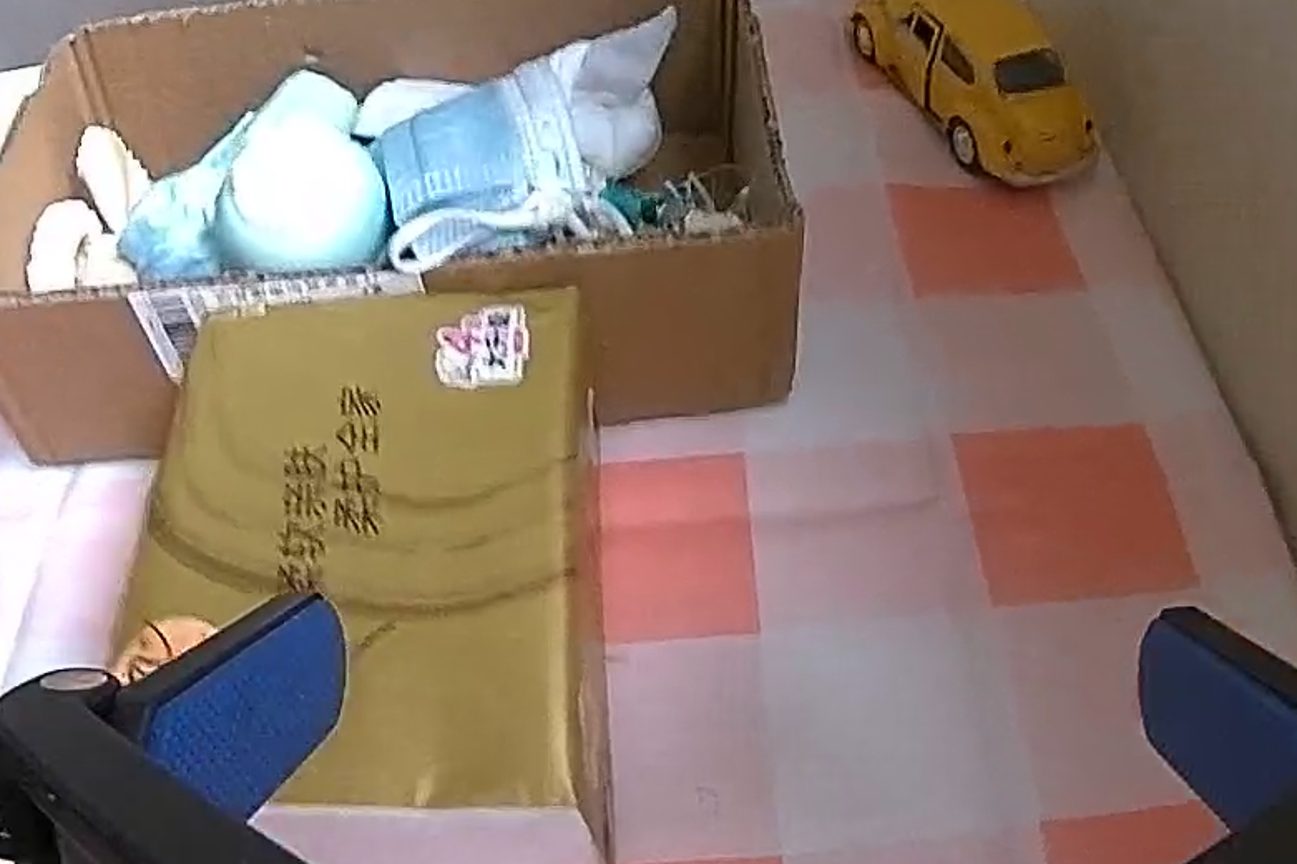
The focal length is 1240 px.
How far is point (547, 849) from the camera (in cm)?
20.5
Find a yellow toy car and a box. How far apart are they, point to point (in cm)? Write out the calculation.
Yellow toy car: pixel (969, 50), depth ≈ 40.9 cm
Box: pixel (691, 319), depth ≈ 30.8 cm
Difference across the image ≈ 12.7 cm
Depth difference = 40.9 - 30.8 = 10.1 cm
Total distance = √(difference across the image² + depth difference²) = √(12.7² + 10.1²) = 16.2 cm
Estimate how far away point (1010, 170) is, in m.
0.40
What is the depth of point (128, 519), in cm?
30.7
